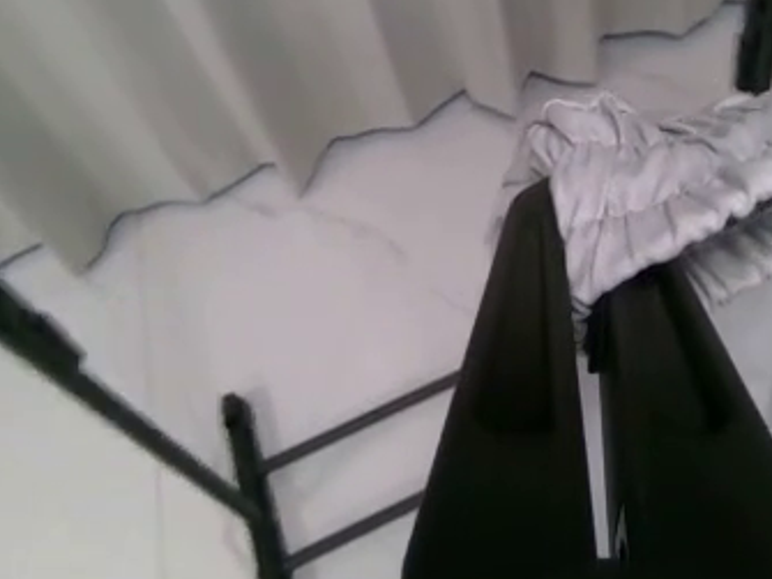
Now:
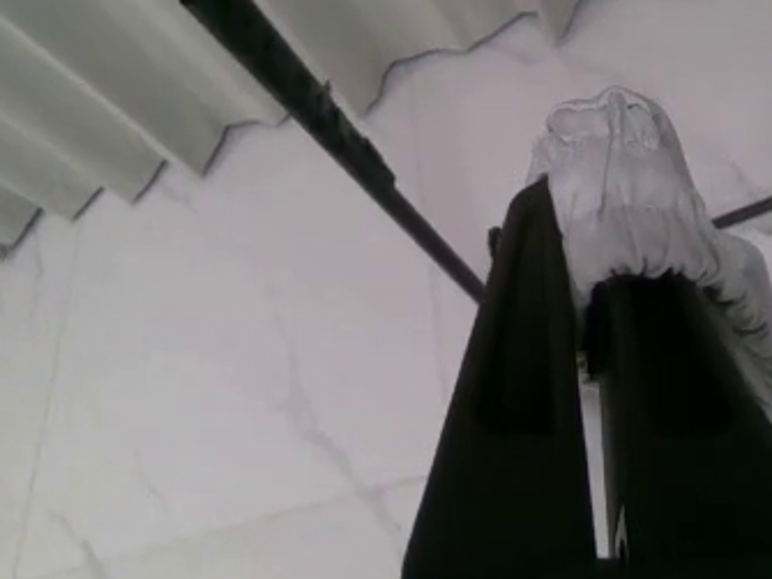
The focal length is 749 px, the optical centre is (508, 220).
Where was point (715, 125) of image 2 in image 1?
[457, 274]
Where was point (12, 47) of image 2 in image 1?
out of view
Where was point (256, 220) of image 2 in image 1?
out of view
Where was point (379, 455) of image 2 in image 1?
out of view
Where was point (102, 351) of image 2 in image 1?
out of view
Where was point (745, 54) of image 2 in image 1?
[483, 204]
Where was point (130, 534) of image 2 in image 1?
out of view
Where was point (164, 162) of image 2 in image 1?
out of view
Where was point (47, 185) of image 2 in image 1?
out of view
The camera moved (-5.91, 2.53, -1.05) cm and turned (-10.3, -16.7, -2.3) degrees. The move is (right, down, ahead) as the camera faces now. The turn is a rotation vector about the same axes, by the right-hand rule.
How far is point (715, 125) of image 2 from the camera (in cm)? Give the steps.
In image 1: (457, 274)
Lens distortion: small
Corrected for the turn = (457, 274) rotated by (10.3, 16.7, 2.3) degrees = (680, 140)
Disparity in x = 680 - 715 = -35 px
Pixels from centre = 680 - 508 = 172 px
Depth = (focal length * move right - pixels from centre * move ahead) / disparity = (749 * (-5.91) - 172 * (-1.05)) / (-35) = (-4426.59 - (-180.6)) / (-35) = -4245.99 / (-35) = 121.3 cm
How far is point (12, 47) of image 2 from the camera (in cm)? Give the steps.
In image 1: out of view, so can't triangulate
Depth ~ 128.6 cm
